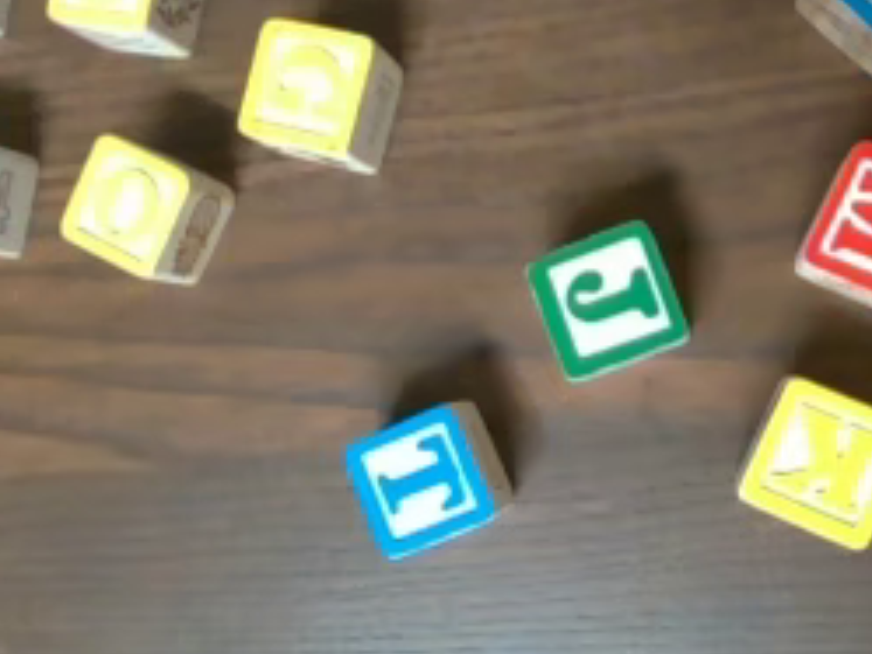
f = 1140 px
Input: Imagine a barrier running down the right edge of the frame. Which would be nearer to it sideways, the green-framed cube at (600, 285) or the yellow-faced block at (835, 445)?
(a) the green-framed cube (b) the yellow-faced block
Output: b
Input: Looking through the back of a transparency of this image, is the yellow-faced block at (835, 445) on the right or left of the green-framed cube at (600, 285)?
(a) right (b) left
Output: b
Input: Plotting raw top-origin pixel (x, y) centers on a standard y-up chart, which point sits nearer the chart's bottom, the green-framed cube at (600, 285) or the yellow-faced block at (835, 445)?
(a) the green-framed cube (b) the yellow-faced block
Output: a
